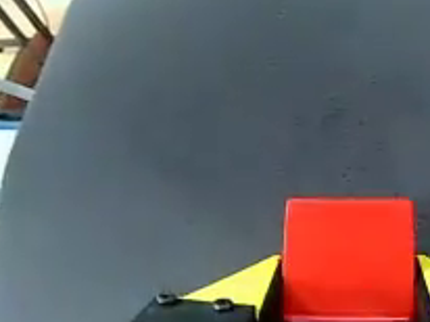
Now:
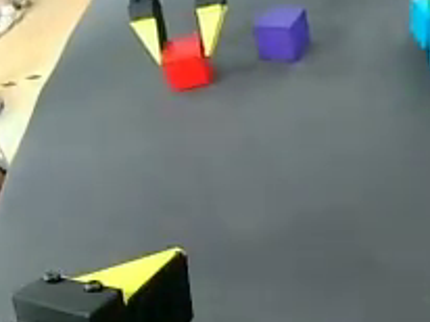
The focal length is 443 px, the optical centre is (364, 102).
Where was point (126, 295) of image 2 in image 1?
on the gripper
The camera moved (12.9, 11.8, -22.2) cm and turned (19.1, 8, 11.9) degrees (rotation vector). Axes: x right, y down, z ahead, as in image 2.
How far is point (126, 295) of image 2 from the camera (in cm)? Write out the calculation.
Match in image 1: it moves with the camera, so can't triangulate
Depth by eye ~ 7.0 cm
